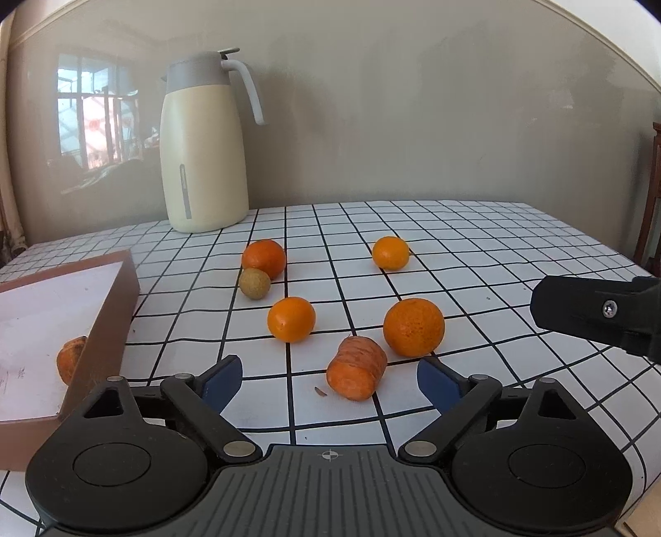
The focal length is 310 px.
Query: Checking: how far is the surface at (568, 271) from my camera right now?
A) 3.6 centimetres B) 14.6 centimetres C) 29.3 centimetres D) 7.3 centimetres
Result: C
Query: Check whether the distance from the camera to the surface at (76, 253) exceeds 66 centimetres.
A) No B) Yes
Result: A
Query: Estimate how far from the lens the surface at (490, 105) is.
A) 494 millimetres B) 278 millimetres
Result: A
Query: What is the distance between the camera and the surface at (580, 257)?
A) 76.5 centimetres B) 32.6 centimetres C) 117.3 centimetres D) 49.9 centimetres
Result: B
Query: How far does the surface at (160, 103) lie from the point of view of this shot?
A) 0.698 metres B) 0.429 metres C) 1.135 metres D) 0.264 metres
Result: B
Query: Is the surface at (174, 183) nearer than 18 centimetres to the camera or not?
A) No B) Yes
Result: A
